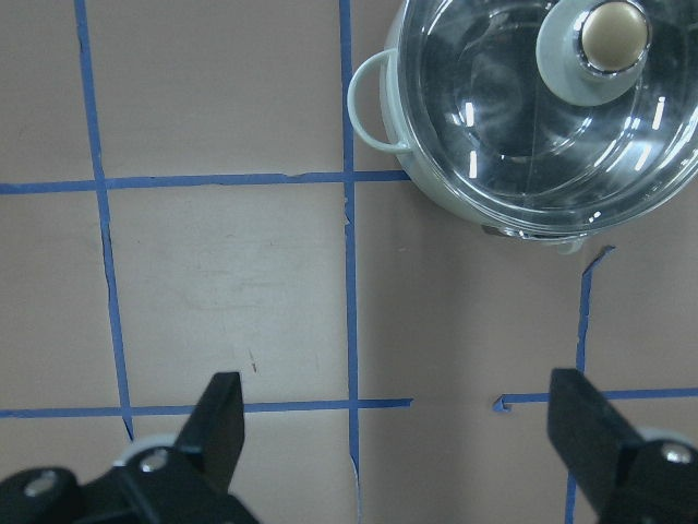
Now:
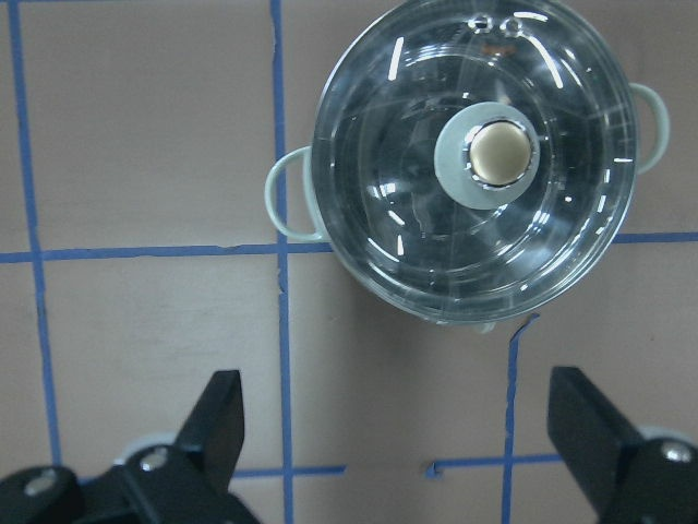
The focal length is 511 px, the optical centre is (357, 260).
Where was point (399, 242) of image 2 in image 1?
[472, 164]
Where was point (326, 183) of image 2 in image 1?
[413, 84]
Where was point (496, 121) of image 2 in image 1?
[608, 2]
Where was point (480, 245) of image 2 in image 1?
[561, 163]
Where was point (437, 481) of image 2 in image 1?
[506, 416]
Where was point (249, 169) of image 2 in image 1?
[315, 92]
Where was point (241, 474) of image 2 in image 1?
[305, 406]
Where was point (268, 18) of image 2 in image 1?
out of view
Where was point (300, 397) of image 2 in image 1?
[366, 330]
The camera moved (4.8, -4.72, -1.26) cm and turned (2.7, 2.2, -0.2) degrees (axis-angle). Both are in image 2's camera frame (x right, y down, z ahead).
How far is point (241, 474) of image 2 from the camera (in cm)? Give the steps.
Match in image 1: (305, 406)
Lens distortion: small
With the camera's turn undone = (305, 406) rotated by (-2.7, -2.2, 0.2) degrees = (284, 433)
Disparity in x = 284 - 241 = 43 px
Pixels from centre = 284 - 357 = -73 px
Depth = (focal length · move right - pixels from centre · move ahead) / disparity = (511 · 4.8 - (-73) · (-1.26)) / 43 = (2452.8 - 91.98) / 43 = 2360.82 / 43 = 54.9 cm
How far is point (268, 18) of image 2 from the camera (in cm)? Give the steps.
Match in image 1: out of view, so can't triangulate
Estimated depth ≈ 47.5 cm
